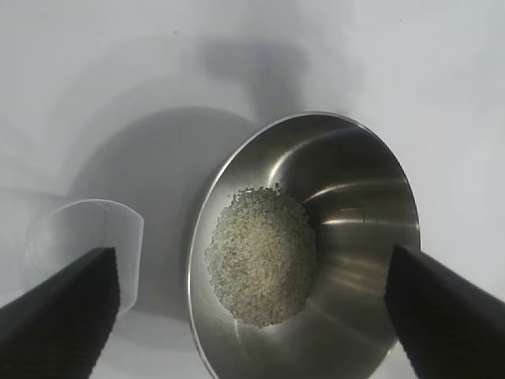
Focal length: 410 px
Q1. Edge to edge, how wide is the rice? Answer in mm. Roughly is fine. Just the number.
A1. 98

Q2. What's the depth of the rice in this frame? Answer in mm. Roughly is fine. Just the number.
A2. 342

